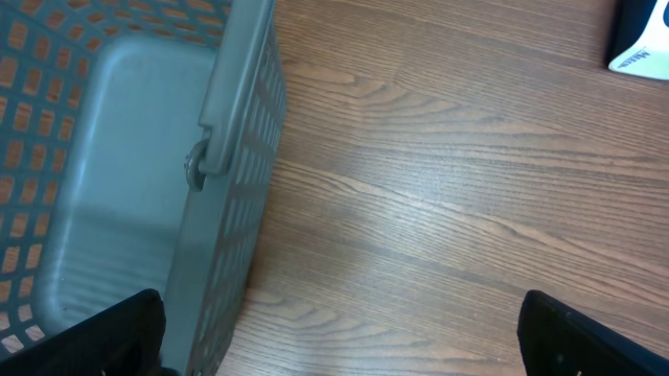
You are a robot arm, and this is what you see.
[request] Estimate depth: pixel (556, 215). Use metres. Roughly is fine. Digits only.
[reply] 0.40
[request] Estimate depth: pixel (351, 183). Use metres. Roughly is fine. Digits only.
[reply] 0.41
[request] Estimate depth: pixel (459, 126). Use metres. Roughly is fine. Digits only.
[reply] 0.41
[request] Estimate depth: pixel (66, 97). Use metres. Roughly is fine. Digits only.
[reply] 0.38
